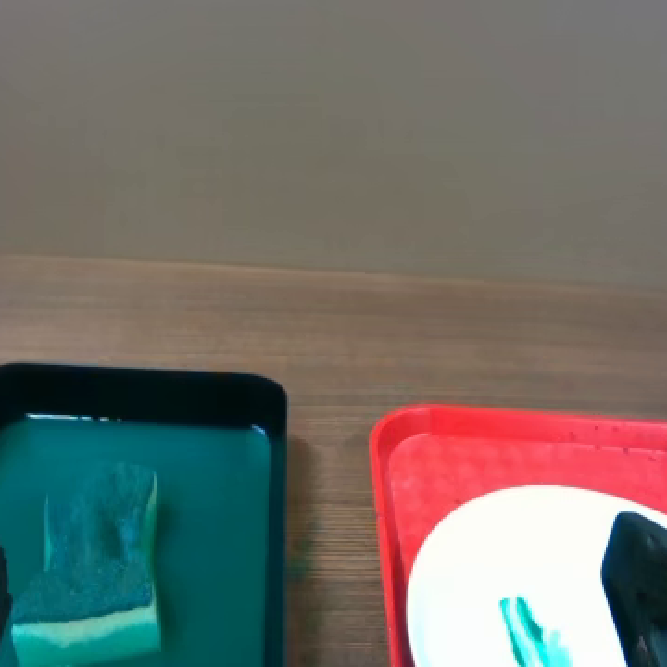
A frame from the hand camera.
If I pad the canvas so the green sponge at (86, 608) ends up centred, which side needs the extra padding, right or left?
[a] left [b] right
[a] left
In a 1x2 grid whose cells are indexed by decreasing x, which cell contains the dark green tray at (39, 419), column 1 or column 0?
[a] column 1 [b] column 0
[a] column 1
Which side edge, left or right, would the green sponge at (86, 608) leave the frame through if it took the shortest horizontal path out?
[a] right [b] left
[b] left
